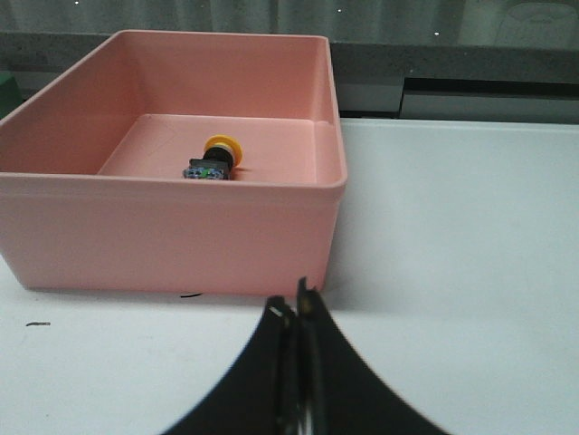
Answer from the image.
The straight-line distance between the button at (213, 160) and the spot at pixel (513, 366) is two hundred seventy-nine millimetres.
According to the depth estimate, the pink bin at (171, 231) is two hundred seventy-seven millimetres from the camera.
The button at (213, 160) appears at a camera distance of four hundred four millimetres.
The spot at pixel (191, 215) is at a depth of two hundred sixty-eight millimetres.
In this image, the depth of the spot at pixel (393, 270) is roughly three hundred forty-three millimetres.
